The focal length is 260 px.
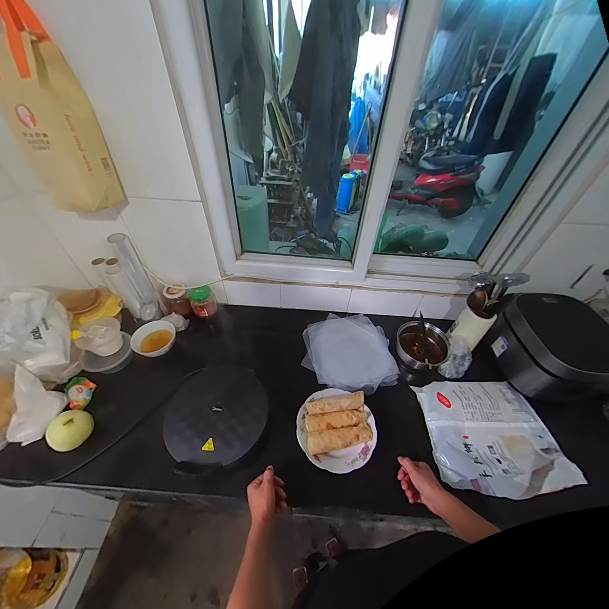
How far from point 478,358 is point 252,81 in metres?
1.49

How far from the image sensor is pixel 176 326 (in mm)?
899

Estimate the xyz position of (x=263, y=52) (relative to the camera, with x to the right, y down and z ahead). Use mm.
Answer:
(-186, -1153, 1198)

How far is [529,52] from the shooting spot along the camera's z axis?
1.77 m

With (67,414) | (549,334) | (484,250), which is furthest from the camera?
(484,250)

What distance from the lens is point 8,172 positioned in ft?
2.31

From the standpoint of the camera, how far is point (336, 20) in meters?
1.04

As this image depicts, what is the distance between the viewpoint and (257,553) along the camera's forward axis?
0.45m

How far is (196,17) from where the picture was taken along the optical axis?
19.69 inches

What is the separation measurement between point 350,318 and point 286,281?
26.7cm

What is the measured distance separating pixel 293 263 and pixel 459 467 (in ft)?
2.33

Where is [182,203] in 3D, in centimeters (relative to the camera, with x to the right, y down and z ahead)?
(-34.3, -28.5, 73.8)

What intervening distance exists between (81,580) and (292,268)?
1539 millimetres

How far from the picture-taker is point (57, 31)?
510mm

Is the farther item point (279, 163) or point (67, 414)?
point (279, 163)

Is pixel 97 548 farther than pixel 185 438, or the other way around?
pixel 97 548

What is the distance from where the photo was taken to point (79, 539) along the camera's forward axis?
1049 mm

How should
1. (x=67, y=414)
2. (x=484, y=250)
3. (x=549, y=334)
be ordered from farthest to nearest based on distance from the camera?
(x=484, y=250), (x=549, y=334), (x=67, y=414)

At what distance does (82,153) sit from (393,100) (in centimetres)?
68.1

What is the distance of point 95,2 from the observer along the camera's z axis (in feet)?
1.58

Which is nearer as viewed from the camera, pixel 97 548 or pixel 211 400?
pixel 211 400

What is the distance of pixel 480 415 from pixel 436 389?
0.12 m

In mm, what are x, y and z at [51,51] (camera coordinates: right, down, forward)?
(-497, -497, 515)
